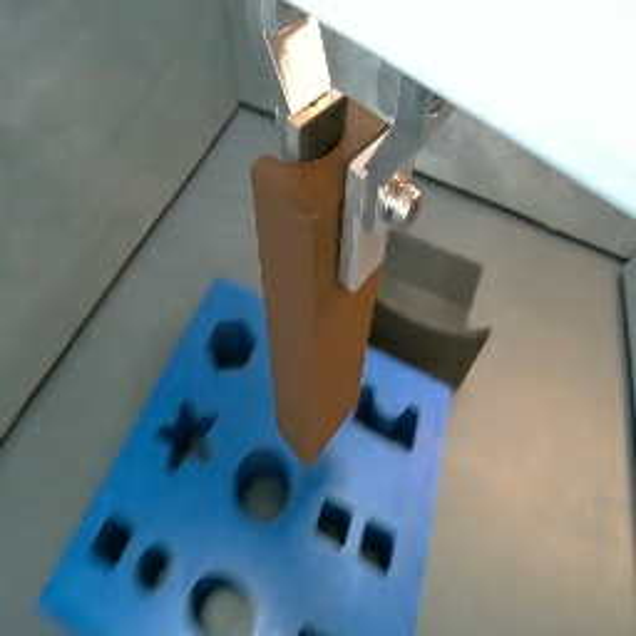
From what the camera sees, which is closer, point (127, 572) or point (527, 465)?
point (127, 572)

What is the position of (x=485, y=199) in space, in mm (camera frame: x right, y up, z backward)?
(236, 122, -521)

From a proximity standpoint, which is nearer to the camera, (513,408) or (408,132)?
(408,132)

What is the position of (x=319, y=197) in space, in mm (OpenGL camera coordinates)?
(3, 31, -129)

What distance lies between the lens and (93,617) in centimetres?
24.0

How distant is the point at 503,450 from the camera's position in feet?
1.182

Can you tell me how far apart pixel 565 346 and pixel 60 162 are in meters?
0.523

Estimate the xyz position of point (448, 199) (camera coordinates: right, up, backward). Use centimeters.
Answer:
(18.3, 12.1, -51.6)

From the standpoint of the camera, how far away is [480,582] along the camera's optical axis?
1.014 feet

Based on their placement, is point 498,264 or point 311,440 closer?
point 311,440

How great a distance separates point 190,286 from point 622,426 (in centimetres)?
45.2

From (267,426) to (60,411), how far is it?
0.197 meters

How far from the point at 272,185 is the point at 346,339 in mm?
74

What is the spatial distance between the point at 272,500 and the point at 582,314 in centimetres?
38.3

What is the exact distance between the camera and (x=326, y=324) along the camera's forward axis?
16.4 cm

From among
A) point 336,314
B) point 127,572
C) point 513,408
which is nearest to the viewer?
point 336,314

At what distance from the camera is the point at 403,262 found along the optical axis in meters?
0.433

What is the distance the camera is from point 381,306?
1.179 ft

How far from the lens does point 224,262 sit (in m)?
0.440

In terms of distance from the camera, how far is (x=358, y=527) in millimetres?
275

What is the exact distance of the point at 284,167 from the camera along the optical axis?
5.38 inches

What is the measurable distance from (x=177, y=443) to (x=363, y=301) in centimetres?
20.7

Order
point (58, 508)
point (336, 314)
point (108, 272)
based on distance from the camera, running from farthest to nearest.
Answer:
point (108, 272) > point (58, 508) > point (336, 314)
